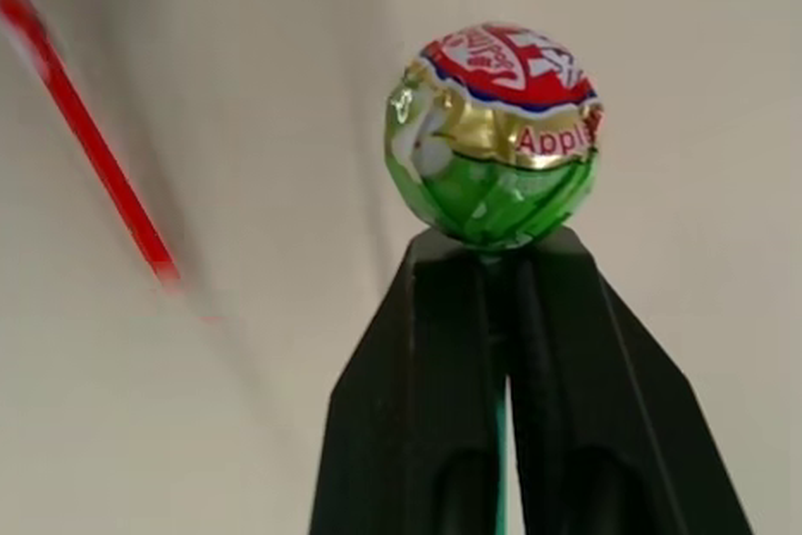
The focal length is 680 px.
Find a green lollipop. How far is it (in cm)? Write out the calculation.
Pixel: (496, 159)
Opposite edges: (398, 82), (590, 186)
Apparent span = sqrt((590 - 398)^2 + (186 - 82)^2) = 218 px
True span ≈ 2.6 cm
Distance from the camera = focal length * true span / apparent span = 680 * 2.6 / 218 = 8.1 cm
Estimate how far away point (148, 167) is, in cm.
13.5
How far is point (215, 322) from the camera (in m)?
0.130
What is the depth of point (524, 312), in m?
0.076
